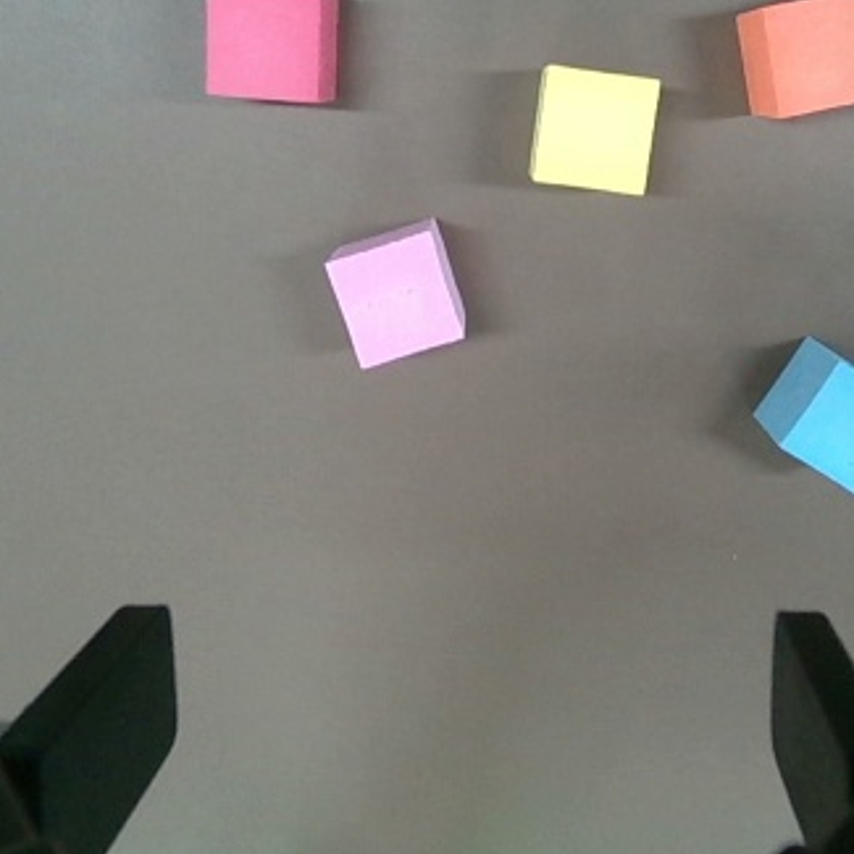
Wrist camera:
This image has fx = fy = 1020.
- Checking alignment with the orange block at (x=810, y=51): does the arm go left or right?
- right
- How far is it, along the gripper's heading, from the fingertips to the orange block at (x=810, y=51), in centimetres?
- 39.3 cm
